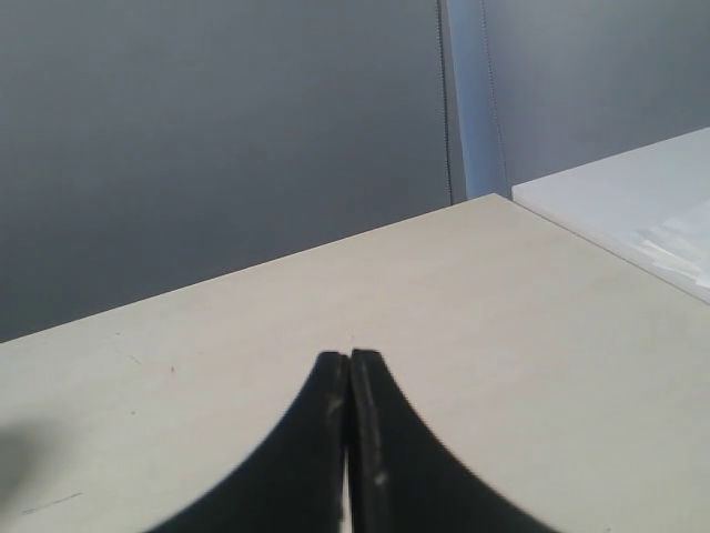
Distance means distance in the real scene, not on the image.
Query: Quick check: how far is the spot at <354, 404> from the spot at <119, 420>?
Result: around 444 mm
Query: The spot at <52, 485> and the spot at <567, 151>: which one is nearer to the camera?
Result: the spot at <52, 485>
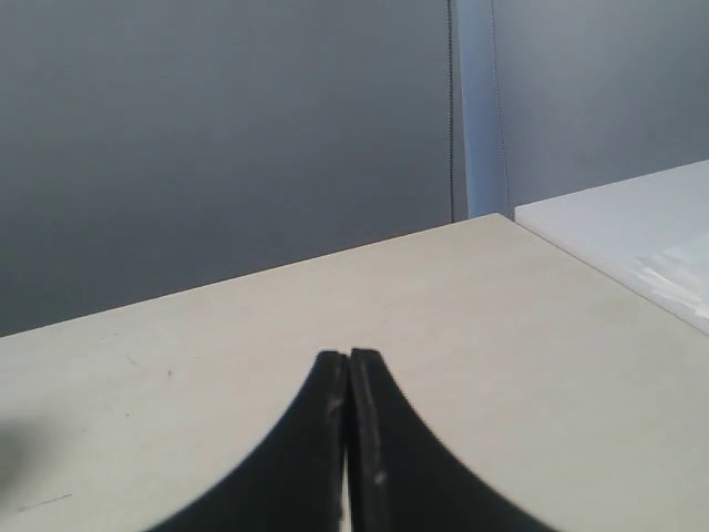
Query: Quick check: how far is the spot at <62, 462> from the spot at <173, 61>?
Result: around 584 mm
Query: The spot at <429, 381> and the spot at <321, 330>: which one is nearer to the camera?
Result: the spot at <429, 381>
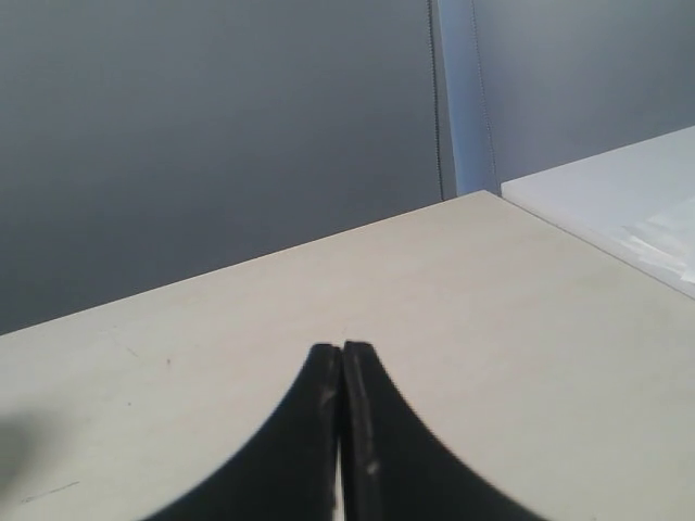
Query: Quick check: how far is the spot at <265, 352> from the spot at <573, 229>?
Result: around 350 mm
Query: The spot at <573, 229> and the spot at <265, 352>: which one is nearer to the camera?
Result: the spot at <265, 352>
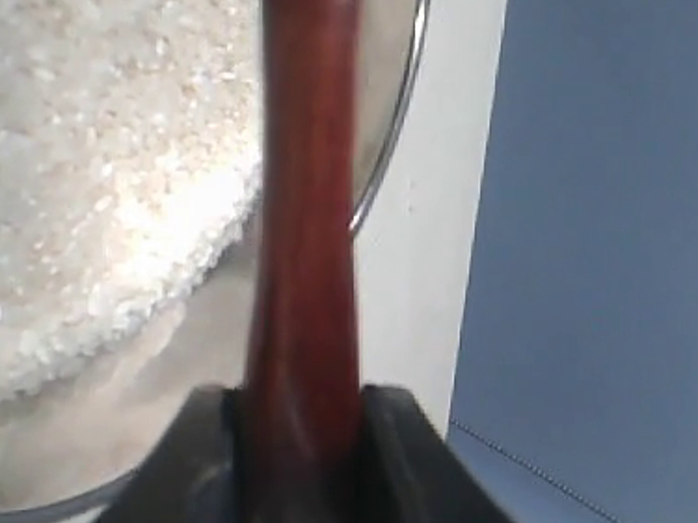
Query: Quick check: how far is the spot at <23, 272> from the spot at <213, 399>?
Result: around 60 mm
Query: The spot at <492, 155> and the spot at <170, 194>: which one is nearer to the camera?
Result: the spot at <170, 194>
